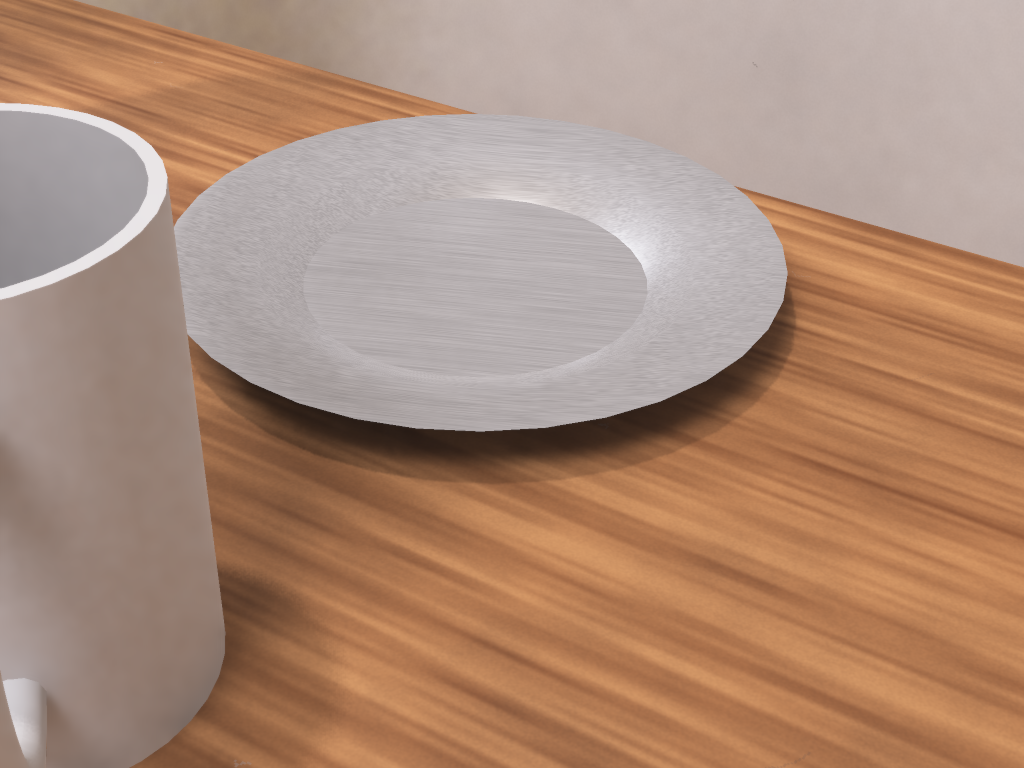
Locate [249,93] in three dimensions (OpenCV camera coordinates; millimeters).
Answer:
(-91, -101, 517)

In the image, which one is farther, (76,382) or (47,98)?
(47,98)

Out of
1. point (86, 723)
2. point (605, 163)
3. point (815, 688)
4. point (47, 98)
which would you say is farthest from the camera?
point (47, 98)

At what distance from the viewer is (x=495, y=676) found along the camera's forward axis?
0.29 metres

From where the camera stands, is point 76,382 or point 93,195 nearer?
point 76,382

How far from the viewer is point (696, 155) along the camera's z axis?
0.59 metres

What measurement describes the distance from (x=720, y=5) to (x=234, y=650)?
0.34m

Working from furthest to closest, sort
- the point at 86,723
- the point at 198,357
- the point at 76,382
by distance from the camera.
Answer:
the point at 198,357 > the point at 86,723 > the point at 76,382

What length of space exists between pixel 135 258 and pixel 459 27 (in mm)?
411

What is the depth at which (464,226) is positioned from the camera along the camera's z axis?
0.43m

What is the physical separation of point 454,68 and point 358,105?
5.06 inches

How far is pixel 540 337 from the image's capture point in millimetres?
388

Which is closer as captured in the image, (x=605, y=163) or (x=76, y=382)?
(x=76, y=382)

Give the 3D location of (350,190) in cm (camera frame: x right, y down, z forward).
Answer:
(-4.8, -5.7, 44.2)

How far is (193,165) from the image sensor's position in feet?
1.55

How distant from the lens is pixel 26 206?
0.901 feet

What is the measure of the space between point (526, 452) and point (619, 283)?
0.249 feet

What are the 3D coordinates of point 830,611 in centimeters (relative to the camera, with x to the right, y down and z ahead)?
(6.6, 4.7, 31.2)

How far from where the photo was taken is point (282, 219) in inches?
16.70

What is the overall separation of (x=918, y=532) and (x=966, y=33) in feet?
0.79

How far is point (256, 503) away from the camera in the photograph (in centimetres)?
33.7

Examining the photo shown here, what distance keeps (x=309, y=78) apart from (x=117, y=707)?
31.1 centimetres

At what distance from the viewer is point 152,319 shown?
23.8 centimetres
